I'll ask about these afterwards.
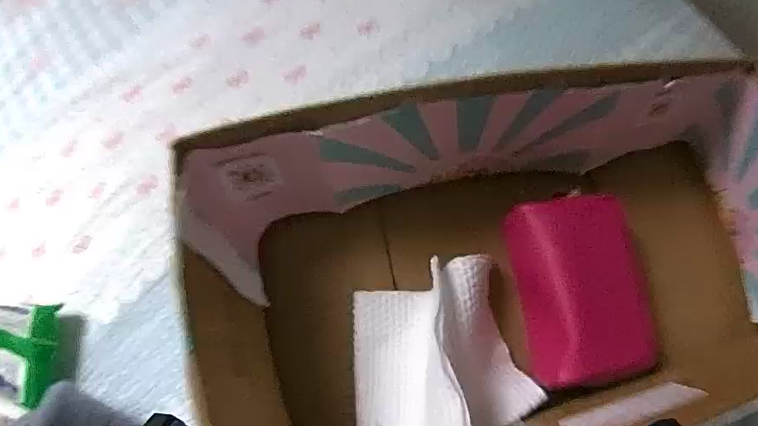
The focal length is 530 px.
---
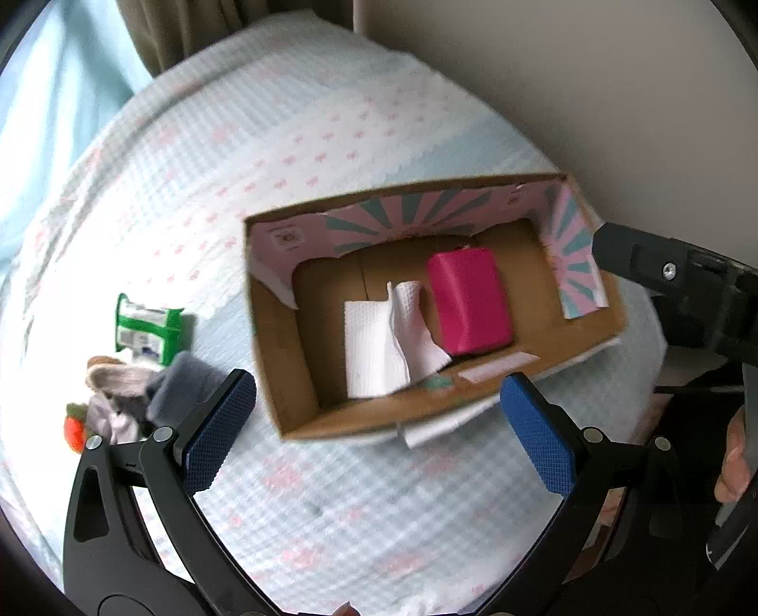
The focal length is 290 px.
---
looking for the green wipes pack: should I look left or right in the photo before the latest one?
Left
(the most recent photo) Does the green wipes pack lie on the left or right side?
Left
